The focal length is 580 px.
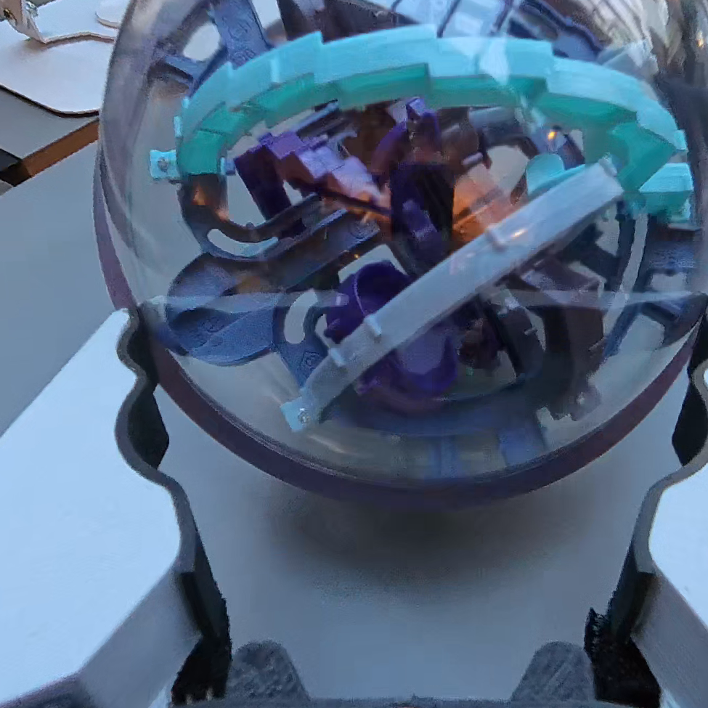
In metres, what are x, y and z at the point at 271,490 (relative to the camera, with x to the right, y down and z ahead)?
(-0.025, 0.044, 0.198)

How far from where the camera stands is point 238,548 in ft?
0.617

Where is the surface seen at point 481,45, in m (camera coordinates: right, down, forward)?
(0.022, -0.052, 0.094)

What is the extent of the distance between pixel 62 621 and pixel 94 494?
0.74 inches

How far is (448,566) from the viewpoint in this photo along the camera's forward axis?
0.175 metres

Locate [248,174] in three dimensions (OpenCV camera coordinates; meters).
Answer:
(-0.018, -0.032, 0.107)

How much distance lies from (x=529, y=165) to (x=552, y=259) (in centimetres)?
1.7

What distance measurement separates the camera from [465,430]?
11.6 centimetres

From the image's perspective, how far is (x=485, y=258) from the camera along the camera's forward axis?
9.6 cm

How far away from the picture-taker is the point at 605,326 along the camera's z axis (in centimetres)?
10.7

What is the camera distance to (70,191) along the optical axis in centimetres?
31.6

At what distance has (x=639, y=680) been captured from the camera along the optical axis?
0.477 ft

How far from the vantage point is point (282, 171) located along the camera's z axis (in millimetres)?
105

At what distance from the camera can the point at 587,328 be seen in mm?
106
